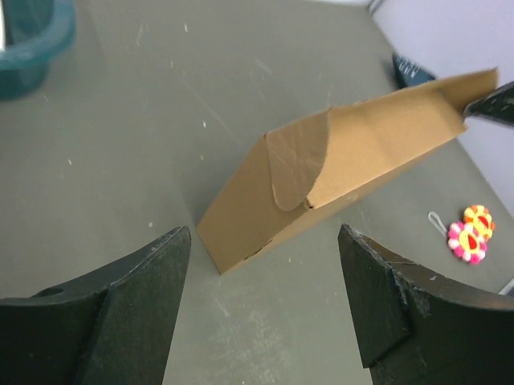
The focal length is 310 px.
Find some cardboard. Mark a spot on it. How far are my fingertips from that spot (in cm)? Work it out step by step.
Where the fingertips would meet: at (263, 233), depth ~ 14.9 cm
Cardboard: at (311, 168), depth ~ 19.2 cm
Ahead = object depth - fingertip depth = 19.2 - 14.9 = 4.3 cm
Right of the fingertips ~ 3.0 cm
Down from the fingertips ~ -3.4 cm
Total distance = sqrt(ahead**2 + right**2 + down**2) = sqrt(4.3**2 + 3.0**2 + (-3.4)**2) = 6.2 cm
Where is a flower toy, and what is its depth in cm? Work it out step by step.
Pixel: (477, 216)
Edges: (468, 208), (492, 231)
Apparent span = sqrt((492 - 468)**2 + (231 - 208)**2) = 33 px
True span ~ 6.4 cm
Distance = focal length * true span / apparent span = 310 * 6.4 / 33 = 60.1 cm
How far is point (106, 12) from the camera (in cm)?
43.7
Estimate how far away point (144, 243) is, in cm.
32.2
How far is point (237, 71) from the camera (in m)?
0.496
